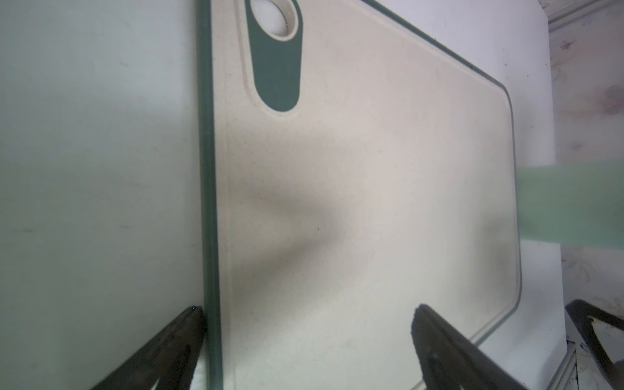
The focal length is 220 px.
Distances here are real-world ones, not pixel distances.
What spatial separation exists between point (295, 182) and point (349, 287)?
68 mm

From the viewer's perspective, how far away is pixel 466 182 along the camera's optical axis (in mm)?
213

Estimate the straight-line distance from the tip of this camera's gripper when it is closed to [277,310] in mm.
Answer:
19

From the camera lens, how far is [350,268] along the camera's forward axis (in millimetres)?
131

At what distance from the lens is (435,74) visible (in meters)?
0.19

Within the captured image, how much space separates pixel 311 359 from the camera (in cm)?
11.6

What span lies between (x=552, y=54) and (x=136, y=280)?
0.82m

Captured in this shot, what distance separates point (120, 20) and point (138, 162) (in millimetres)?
48

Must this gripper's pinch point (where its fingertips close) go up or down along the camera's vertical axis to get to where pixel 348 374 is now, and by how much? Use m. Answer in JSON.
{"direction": "down", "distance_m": 0.051}

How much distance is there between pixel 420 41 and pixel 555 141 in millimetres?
548

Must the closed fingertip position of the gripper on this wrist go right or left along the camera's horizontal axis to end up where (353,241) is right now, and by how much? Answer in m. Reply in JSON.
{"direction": "right", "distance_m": 0.027}

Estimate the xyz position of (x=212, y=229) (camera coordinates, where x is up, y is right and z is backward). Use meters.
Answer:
(-0.015, -0.041, -0.092)

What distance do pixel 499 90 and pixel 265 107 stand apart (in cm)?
32.6

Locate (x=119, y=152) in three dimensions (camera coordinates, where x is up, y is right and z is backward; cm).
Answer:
(1.3, -6.8, -7.8)

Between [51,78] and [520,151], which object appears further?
[520,151]

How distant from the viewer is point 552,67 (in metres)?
0.50

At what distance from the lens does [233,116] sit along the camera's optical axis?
0.10m

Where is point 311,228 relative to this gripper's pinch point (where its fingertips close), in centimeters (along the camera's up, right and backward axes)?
(3.2, 0.1, -2.2)

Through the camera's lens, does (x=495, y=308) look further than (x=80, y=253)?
Yes

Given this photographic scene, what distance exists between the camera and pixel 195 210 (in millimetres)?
89

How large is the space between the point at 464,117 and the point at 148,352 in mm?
277

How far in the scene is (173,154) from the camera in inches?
3.39

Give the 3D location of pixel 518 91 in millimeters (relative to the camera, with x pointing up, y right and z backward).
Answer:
(145, 321, -334)

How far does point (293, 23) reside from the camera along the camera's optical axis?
116 mm

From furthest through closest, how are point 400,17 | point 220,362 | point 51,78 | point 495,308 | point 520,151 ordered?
point 520,151
point 495,308
point 400,17
point 220,362
point 51,78

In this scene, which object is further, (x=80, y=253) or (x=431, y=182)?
(x=431, y=182)

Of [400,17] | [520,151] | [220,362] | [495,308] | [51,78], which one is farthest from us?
[520,151]
